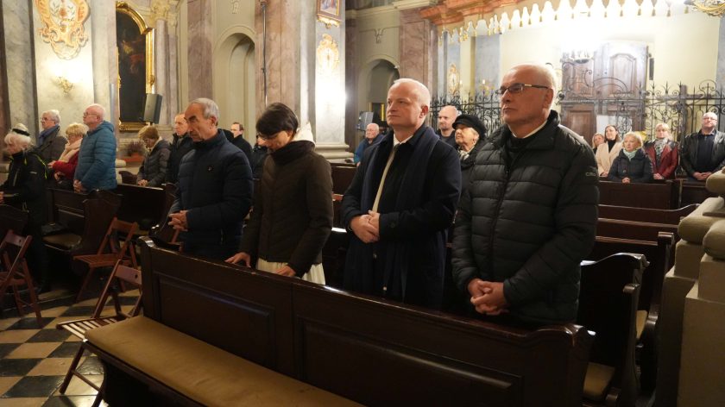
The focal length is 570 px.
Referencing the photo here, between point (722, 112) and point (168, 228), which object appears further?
point (722, 112)

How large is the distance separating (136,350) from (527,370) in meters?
1.82

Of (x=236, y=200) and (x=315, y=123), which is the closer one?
(x=236, y=200)

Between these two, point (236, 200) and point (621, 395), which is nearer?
point (621, 395)

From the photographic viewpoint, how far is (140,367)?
99.2 inches

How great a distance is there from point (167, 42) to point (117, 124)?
5.25 m

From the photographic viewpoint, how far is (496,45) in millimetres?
16453

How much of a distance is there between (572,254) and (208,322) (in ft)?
5.46

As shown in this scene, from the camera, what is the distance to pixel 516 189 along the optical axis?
2125 mm

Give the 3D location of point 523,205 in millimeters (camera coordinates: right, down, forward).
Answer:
(588, 8, 2098)

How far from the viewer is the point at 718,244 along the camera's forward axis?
205 centimetres

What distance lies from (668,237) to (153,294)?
2777 mm

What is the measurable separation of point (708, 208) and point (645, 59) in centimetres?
1386

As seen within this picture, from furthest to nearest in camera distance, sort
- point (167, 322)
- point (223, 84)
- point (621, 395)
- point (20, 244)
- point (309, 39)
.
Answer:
point (223, 84)
point (309, 39)
point (20, 244)
point (167, 322)
point (621, 395)

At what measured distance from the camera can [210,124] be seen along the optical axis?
3.33 m

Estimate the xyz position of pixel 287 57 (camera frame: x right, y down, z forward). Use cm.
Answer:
(-128, -251, 987)

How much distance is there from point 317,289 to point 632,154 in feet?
20.0

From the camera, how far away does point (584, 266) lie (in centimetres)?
277

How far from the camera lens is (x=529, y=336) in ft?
5.49

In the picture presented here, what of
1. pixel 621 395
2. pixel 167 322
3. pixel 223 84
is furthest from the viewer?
pixel 223 84

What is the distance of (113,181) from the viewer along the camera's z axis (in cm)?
589

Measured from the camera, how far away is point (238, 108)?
12.6 metres

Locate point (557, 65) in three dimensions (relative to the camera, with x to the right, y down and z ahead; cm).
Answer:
(548, -386, 1608)
